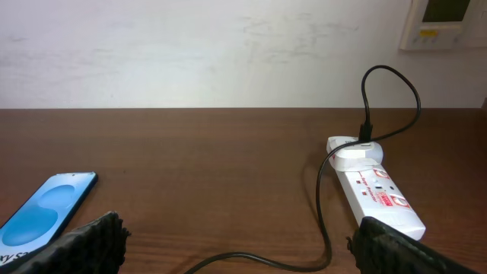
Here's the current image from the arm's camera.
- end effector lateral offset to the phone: 25.4 cm to the left
